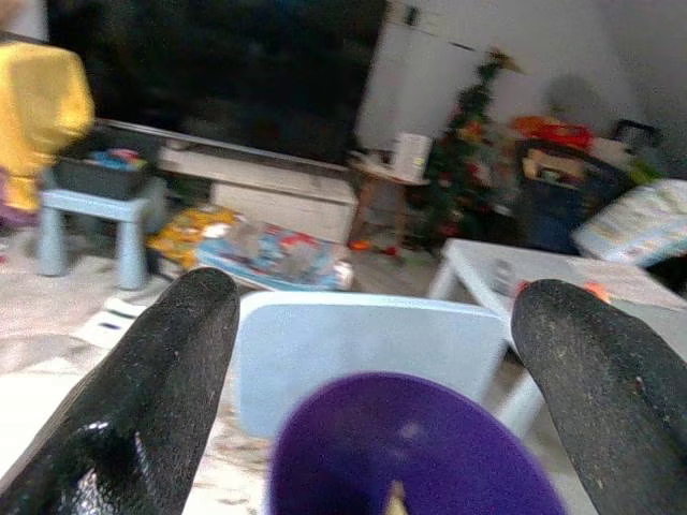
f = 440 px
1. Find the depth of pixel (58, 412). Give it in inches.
Close to 2.4 in.
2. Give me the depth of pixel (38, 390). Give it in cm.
Depth: 97.3 cm.
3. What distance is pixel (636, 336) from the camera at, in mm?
It's 70 mm away.
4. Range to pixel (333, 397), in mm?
I'd estimate 474 mm.
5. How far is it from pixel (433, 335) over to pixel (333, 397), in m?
They're about 0.164 m apart.
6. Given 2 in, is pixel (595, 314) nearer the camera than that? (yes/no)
no
